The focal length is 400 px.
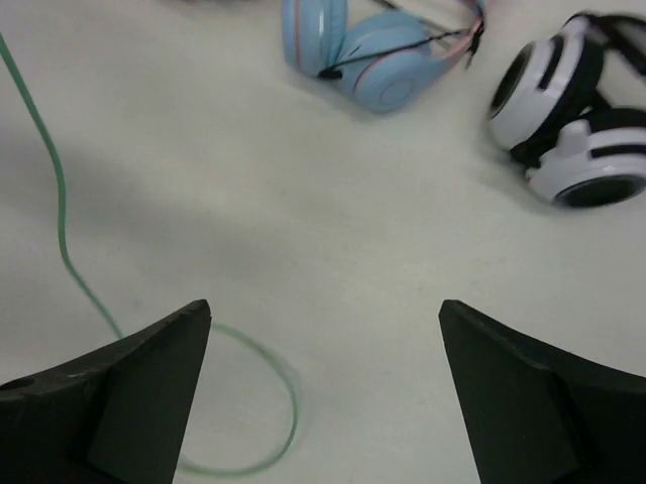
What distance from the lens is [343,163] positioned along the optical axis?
378 millimetres

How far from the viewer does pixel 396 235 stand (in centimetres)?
36.8

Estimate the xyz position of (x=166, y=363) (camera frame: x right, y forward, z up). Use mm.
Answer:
(-45, 109, -33)

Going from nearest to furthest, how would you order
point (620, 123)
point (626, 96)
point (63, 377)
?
point (63, 377) < point (620, 123) < point (626, 96)

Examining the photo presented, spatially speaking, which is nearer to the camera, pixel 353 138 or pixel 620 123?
pixel 620 123

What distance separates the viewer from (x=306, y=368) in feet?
1.153

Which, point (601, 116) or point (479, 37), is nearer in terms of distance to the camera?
point (601, 116)

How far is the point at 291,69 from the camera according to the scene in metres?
0.391

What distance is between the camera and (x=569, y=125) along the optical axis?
28.9cm

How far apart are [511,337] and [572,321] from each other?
0.312m

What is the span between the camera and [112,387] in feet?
0.267

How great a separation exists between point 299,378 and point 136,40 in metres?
0.368

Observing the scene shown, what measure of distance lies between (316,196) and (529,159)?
186 mm

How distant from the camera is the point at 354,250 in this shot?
0.366m

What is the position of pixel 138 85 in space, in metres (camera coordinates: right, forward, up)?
(-0.187, 0.389, 0.158)

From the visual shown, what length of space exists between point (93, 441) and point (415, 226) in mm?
325

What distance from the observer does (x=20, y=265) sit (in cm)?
36.4

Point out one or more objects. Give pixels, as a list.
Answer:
- cable (61,232)
